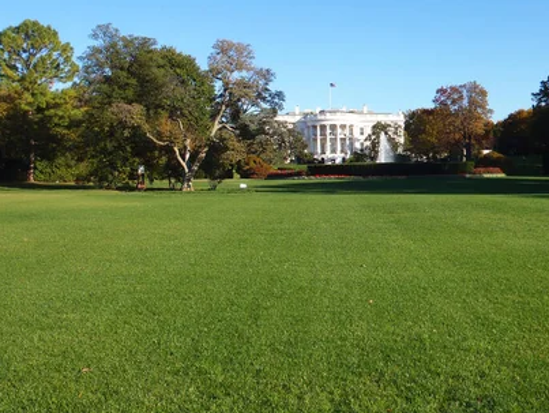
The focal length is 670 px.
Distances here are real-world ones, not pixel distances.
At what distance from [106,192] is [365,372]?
1465 inches

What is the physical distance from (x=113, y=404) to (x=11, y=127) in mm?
50125

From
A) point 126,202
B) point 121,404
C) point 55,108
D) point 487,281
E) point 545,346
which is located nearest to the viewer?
point 121,404

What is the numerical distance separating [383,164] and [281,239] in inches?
2292

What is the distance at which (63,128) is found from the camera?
53.1 meters

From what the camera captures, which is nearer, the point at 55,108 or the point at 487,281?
the point at 487,281

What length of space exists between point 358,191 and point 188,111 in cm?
1155

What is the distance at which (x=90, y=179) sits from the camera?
161 feet

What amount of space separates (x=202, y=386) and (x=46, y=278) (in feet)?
18.8

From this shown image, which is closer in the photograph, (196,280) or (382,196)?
(196,280)

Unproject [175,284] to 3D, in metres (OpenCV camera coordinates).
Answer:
(-1.40, 1.10, 9.60)

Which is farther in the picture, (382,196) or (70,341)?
(382,196)

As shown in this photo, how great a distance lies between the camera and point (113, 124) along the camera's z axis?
40440mm

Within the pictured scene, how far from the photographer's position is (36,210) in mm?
24812

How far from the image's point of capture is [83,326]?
7.31m

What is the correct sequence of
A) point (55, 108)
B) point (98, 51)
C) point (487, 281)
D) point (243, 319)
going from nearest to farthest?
point (243, 319) → point (487, 281) → point (98, 51) → point (55, 108)

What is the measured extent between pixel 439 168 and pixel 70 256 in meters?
59.2

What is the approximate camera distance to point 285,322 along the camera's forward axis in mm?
7215

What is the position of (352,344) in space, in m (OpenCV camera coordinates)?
(0.74, 1.31, 6.32)

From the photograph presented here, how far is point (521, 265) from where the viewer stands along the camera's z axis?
34.0 ft

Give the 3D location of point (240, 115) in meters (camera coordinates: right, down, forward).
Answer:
(-2.10, -5.72, 42.17)

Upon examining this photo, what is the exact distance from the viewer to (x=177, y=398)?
5024 mm

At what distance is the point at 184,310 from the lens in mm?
7937
